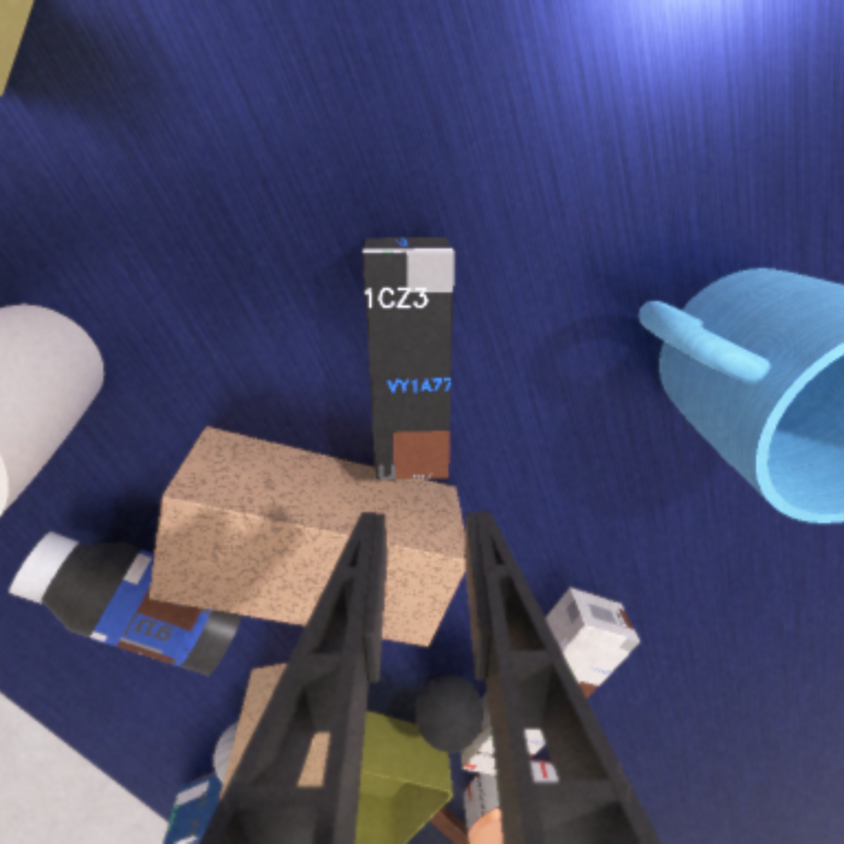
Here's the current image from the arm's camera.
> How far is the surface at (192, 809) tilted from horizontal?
about 90°
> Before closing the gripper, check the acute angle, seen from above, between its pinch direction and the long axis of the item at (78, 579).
about 35°
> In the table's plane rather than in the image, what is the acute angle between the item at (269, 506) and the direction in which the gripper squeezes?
about 19°
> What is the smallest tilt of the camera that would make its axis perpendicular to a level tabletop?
about 29°
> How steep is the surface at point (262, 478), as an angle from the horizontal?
about 90°
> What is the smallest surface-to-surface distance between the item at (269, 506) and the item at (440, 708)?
about 86 mm
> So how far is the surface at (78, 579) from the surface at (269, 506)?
about 107 mm
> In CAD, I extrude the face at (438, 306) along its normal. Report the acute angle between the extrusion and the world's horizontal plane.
about 89°
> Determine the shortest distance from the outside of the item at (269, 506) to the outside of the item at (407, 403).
about 13 mm
